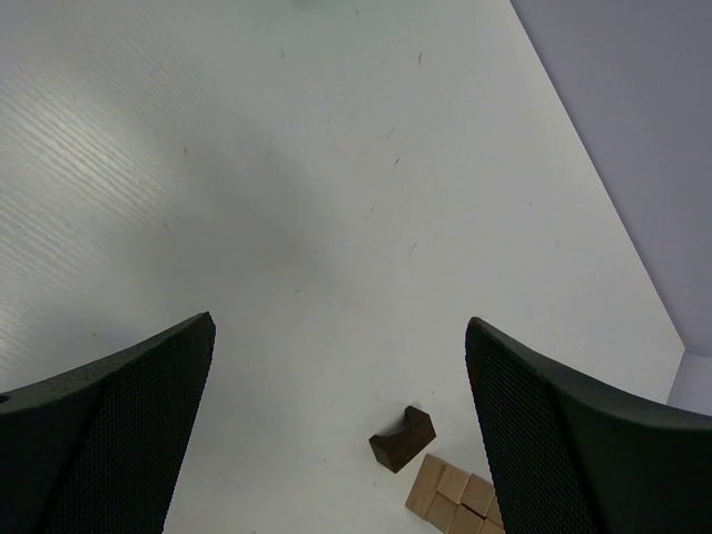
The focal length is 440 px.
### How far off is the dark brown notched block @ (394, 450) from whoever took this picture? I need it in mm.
414

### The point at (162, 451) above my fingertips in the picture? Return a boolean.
false

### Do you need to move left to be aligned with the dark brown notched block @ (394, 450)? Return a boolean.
false

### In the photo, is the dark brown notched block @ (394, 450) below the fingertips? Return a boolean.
true

